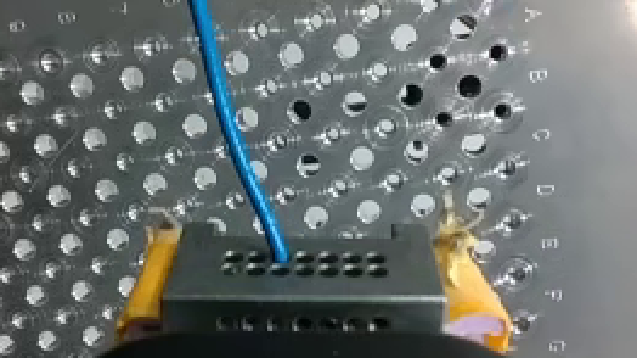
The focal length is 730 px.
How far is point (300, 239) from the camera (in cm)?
12.6
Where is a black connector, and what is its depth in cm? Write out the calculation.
Pixel: (300, 300)
Opposite edges: (164, 276), (439, 279)
Size in the image = √((439 - 164)² + (279 - 276)²) = 275 px
Physical size ≈ 4.4 cm
Depth = focal length × physical size / size in the image = 730 × 4.4 / 275 = 11.7 cm
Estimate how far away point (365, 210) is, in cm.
27.3
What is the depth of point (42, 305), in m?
0.303
